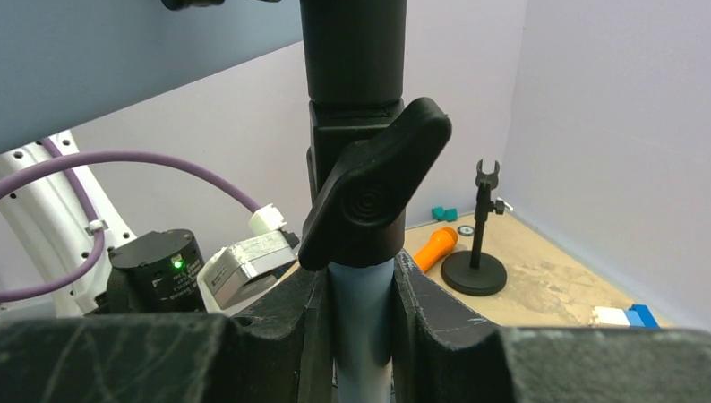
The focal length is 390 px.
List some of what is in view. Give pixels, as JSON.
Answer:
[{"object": "black clamp knob", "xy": [374, 193]}]

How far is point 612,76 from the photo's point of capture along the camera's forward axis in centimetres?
62.8

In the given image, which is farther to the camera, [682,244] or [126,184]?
[126,184]

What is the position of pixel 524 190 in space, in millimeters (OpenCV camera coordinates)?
(384, -25, 872)

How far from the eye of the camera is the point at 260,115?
68.4cm

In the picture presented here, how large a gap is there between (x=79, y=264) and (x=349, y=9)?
0.340m

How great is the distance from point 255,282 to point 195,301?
8.2 cm

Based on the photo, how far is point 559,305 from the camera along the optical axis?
0.616 metres

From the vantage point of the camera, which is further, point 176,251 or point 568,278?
point 568,278

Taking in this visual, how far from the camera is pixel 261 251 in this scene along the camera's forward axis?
0.757ft

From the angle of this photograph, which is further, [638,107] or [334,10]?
[638,107]

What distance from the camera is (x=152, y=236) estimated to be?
0.296m

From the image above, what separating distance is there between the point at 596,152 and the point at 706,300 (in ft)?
0.914

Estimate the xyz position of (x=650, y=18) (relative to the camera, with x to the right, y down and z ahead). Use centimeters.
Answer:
(43.4, -26.9, 55.4)

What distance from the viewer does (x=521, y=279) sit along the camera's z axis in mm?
675

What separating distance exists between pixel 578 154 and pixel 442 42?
1.095 feet

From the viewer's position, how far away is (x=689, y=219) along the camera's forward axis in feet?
1.797

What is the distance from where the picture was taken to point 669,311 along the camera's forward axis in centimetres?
59.2
